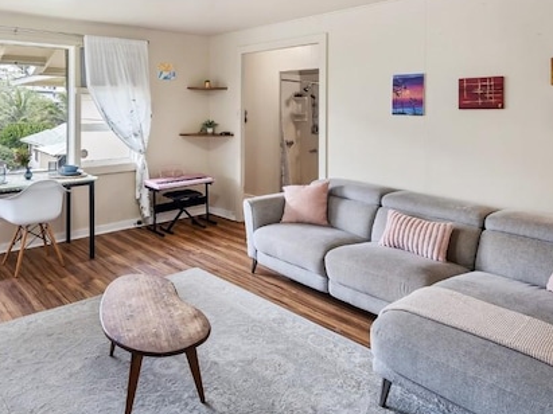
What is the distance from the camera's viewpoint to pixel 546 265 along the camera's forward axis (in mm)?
2920

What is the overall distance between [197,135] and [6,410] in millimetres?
4187

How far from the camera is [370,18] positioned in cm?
412

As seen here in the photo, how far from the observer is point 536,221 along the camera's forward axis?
10.2ft

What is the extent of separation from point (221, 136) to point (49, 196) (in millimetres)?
2565

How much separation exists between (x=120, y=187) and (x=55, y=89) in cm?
135

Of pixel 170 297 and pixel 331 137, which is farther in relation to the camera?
pixel 331 137

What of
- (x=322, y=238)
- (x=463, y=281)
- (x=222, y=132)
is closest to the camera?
(x=463, y=281)

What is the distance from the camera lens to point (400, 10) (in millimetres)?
3931

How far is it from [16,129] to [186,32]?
2.41 meters

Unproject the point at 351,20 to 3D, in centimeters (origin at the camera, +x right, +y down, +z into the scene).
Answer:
(70, -178, 426)

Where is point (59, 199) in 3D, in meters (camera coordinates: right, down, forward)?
(-1.99, -0.06, 3.84)

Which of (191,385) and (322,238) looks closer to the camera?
(191,385)

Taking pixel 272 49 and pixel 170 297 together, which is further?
pixel 272 49

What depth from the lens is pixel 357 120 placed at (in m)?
4.39

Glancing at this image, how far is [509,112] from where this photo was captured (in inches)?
138

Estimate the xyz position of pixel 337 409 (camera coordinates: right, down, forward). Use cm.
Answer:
(28, 97, 226)

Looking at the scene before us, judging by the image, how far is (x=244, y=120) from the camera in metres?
5.62

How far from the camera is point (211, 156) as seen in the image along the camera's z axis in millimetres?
6093

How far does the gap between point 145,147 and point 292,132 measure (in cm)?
251

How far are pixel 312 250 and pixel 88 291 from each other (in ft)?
5.97

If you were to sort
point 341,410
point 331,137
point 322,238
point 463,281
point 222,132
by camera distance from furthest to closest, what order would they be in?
point 222,132, point 331,137, point 322,238, point 463,281, point 341,410

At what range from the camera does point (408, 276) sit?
2.93 metres
